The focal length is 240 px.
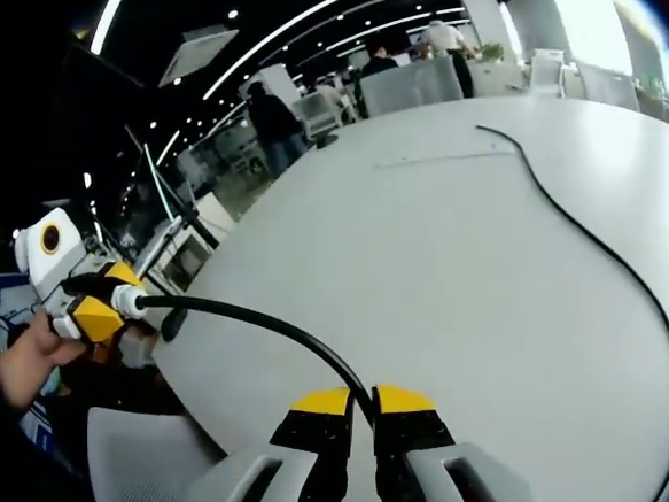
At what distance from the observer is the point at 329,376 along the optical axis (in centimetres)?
21.6

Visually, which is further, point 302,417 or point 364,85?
point 364,85

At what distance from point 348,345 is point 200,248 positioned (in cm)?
206.2

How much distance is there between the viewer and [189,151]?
4.273 metres

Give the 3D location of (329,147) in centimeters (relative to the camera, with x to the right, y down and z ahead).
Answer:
(-2.3, -40.2, 88.6)

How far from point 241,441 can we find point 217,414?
2.53 inches

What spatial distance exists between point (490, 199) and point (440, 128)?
15.79 inches

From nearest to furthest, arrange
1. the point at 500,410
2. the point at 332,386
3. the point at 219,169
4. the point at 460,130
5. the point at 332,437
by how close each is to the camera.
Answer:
the point at 332,437 < the point at 500,410 < the point at 332,386 < the point at 460,130 < the point at 219,169

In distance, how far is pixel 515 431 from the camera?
99 mm

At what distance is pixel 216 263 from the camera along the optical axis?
1.906 ft

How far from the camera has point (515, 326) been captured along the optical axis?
0.157 m

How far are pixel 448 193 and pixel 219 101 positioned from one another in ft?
20.219

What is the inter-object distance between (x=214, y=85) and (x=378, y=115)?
476.3cm

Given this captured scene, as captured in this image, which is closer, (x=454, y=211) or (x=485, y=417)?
(x=485, y=417)

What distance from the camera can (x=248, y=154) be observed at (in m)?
4.310

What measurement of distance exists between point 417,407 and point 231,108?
6.318 metres

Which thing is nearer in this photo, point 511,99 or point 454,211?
point 454,211

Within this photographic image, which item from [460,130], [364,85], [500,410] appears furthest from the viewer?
[364,85]

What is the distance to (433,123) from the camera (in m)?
0.619

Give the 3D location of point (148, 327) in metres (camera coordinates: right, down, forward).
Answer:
(-1.353, 0.510, 1.300)

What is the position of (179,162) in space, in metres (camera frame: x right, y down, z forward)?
(-3.323, -1.929, 4.171)

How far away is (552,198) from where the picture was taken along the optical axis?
0.735 ft

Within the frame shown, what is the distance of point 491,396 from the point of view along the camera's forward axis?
0.425 feet
